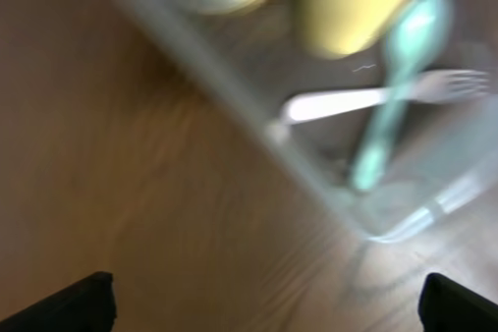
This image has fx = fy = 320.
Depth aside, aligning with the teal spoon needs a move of 129 millimeters to the right and 62 millimeters up.
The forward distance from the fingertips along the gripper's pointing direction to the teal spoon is 214 millimeters.
